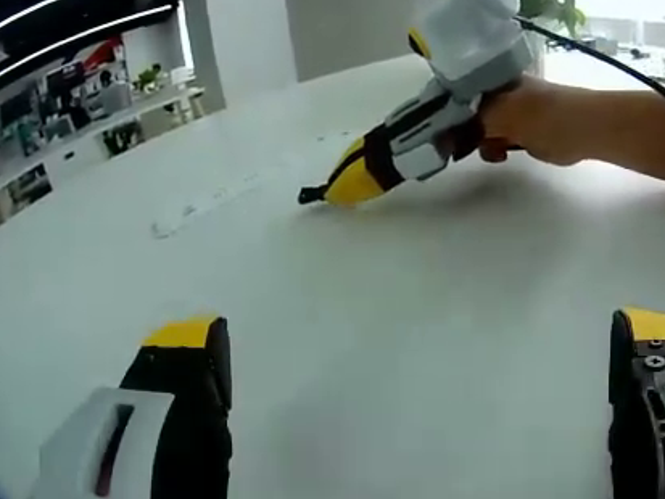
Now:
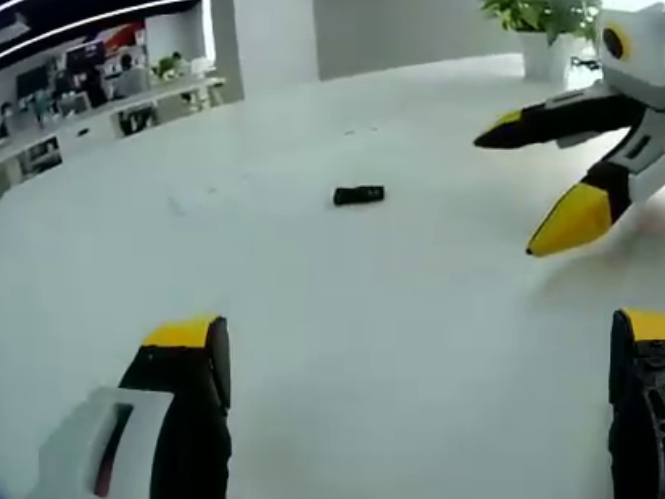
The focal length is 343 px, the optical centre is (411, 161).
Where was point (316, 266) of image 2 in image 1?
[307, 276]
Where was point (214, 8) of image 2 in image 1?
[189, 17]
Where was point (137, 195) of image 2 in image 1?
[126, 217]
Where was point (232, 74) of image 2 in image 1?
[212, 83]
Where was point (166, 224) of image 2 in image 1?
[157, 245]
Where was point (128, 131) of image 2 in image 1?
[114, 149]
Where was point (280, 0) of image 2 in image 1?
[254, 4]
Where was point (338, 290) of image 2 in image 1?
[332, 299]
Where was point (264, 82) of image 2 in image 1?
[244, 88]
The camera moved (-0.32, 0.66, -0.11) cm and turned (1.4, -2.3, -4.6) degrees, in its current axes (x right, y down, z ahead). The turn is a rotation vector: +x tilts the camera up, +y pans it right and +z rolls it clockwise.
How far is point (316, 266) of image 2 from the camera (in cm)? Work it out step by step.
Same point in image 1: (307, 276)
Lens distortion: too large to triangulate
Estimated depth ≈ 20.7 cm
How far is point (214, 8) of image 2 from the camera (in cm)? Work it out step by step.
Same point in image 1: (189, 17)
Lens distortion: too large to triangulate
Estimated depth ≈ 225.2 cm
